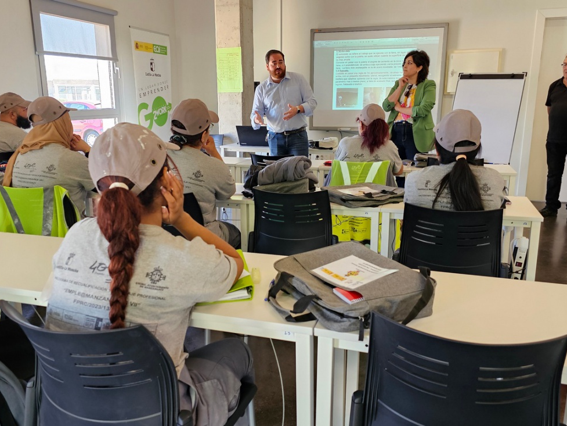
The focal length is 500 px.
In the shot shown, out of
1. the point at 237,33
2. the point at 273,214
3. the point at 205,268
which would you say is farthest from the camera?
the point at 237,33

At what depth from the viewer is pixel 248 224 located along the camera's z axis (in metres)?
2.97

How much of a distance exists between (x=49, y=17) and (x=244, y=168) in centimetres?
272

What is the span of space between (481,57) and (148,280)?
18.9 ft

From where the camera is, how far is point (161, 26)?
6.92 metres

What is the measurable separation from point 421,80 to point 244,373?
12.9 ft

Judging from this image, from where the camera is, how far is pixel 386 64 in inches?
249

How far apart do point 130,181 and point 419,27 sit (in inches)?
220

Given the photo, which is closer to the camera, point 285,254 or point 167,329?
point 167,329

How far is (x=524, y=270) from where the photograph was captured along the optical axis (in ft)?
8.24

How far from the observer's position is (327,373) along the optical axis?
4.38 ft

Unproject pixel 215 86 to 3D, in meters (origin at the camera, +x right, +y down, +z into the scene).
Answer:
(-0.99, -1.82, 7.24)

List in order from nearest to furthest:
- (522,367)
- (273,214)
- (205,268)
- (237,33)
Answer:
1. (522,367)
2. (205,268)
3. (273,214)
4. (237,33)

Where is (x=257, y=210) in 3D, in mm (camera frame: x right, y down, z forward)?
(-140, -15, 2675)

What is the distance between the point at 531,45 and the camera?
5787mm

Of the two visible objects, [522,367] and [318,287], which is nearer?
[522,367]

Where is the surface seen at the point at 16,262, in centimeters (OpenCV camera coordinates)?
(-93, 17, 175)

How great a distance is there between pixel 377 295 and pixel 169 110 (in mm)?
6425

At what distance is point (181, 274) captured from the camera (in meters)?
1.22

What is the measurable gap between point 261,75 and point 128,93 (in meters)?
1.77

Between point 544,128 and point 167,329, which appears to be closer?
point 167,329

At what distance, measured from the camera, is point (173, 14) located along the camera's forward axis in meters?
7.16

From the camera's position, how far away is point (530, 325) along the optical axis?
130 centimetres
